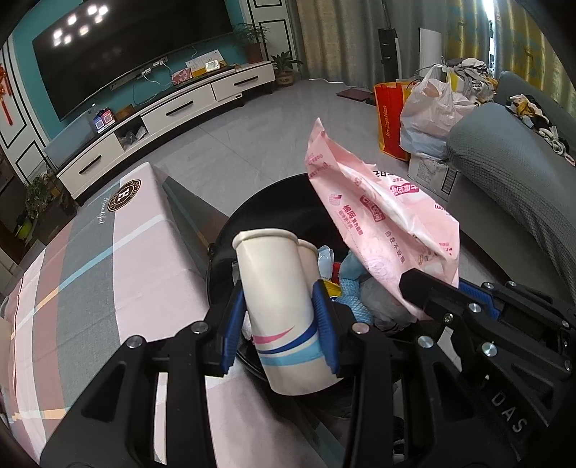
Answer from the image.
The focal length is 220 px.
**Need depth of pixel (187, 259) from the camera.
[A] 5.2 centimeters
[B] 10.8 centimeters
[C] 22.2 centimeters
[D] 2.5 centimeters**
C

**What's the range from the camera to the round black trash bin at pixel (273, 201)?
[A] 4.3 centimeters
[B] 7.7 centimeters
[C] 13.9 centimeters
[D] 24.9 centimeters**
D

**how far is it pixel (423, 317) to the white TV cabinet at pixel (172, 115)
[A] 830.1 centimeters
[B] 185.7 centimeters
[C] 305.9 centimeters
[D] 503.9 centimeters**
B

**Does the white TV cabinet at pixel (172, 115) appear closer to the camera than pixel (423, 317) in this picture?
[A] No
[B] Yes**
A

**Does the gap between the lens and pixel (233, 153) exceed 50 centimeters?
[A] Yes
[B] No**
A

